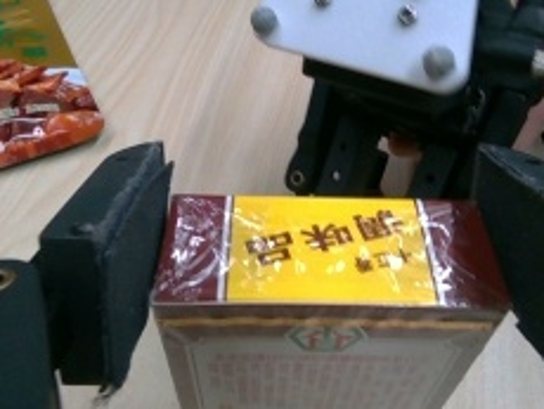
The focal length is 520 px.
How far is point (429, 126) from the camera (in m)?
0.164
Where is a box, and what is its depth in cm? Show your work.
Pixel: (329, 254)
Edge pixels: (154, 312), (504, 312)
Span in pixels = 504 - 154 = 350 px
Physical span ≈ 5.1 cm
Depth = focal length * physical span / span in pixels = 520 * 5.1 / 350 = 7.6 cm
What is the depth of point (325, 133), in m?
0.184
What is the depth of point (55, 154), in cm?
27.3
